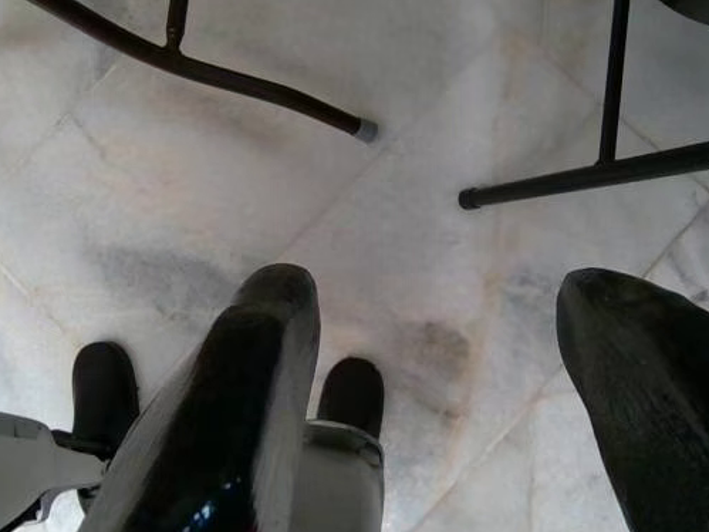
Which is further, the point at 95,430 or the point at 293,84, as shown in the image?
the point at 293,84

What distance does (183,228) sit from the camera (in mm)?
675

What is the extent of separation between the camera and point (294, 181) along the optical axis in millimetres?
674

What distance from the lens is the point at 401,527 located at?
0.644 meters

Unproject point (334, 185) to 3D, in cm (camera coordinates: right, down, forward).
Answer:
(-2.2, -9.4, 67.2)

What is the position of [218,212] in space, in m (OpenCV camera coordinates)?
(-0.159, -0.062, 0.675)

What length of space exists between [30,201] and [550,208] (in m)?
0.614

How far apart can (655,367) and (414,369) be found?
593 mm

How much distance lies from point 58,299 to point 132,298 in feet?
0.291

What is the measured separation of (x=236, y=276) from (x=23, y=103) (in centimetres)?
34.5

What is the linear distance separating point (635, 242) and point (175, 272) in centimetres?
52.8

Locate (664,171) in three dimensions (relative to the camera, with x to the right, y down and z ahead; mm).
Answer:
(250, -76, 462)

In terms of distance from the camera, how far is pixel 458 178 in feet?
2.183

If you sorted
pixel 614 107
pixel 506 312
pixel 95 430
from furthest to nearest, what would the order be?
pixel 506 312
pixel 95 430
pixel 614 107

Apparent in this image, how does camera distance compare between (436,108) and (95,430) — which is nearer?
(95,430)

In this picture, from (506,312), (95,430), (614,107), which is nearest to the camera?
(614,107)

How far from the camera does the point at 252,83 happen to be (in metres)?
0.577

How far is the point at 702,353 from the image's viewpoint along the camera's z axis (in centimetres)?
6.7

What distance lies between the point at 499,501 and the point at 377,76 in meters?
0.502

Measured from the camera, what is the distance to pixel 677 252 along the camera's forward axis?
2.136 ft

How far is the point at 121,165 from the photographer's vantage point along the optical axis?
0.686 meters

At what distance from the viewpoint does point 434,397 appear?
65.0 cm

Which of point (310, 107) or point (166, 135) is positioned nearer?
point (310, 107)
